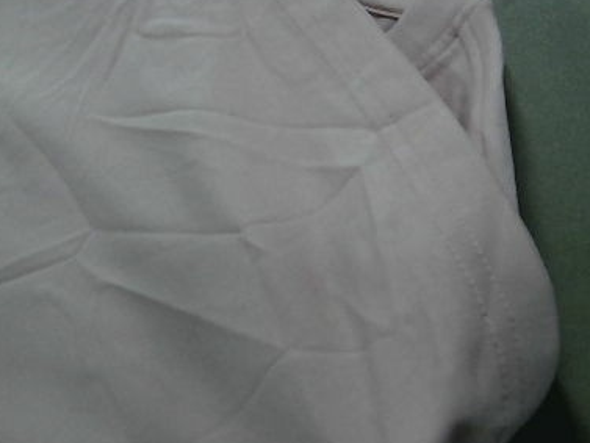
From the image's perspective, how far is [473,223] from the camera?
0.182m

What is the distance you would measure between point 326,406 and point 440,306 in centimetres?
4.5

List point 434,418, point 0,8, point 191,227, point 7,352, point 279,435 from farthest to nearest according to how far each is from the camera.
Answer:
1. point 0,8
2. point 7,352
3. point 191,227
4. point 279,435
5. point 434,418

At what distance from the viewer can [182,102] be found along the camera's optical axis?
0.256m

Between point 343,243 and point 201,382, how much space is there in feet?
0.210

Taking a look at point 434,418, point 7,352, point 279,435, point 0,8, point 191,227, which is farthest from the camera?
point 0,8

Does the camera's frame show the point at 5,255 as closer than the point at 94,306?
No

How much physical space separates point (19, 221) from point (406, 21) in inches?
6.30

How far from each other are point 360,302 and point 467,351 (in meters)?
0.037

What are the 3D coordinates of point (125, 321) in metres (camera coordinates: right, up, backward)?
(-0.056, -0.033, -0.247)

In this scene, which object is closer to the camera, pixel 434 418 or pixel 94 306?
pixel 434 418

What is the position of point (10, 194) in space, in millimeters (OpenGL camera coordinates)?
(-108, 10, -283)

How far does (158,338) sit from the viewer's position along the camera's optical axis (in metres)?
0.239

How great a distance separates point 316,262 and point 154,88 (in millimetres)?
97

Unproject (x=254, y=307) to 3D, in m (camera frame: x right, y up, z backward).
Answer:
(-0.012, -0.026, -0.222)

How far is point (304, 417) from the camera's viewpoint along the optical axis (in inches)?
8.01

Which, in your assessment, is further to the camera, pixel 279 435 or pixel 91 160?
pixel 91 160

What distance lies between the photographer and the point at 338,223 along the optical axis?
0.212 metres

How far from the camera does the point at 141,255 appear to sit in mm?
249

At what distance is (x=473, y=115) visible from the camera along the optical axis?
21.4 centimetres

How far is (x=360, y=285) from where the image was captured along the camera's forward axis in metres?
0.200

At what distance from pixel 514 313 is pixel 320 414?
61mm

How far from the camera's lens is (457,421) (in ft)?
0.531
